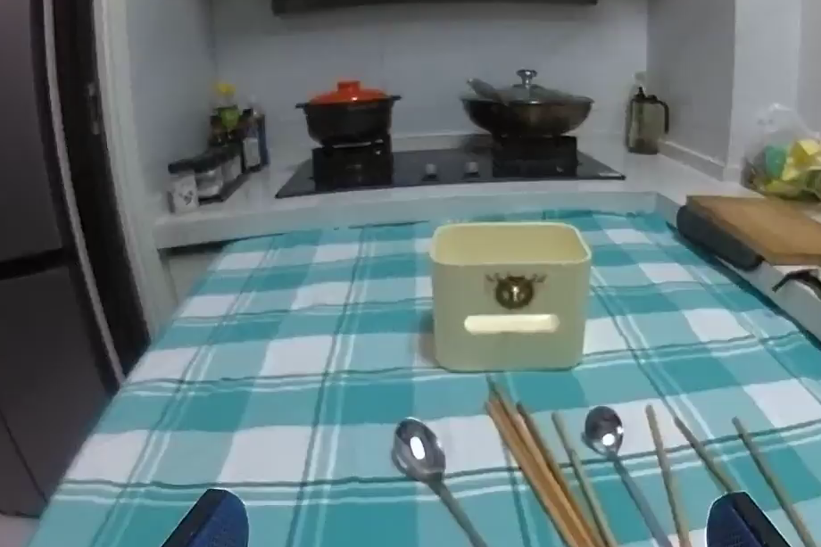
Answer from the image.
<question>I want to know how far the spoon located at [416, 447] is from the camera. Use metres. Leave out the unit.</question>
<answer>0.447</answer>
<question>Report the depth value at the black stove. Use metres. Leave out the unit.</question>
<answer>1.204</answer>
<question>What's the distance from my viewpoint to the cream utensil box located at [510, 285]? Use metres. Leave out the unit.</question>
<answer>0.535</answer>
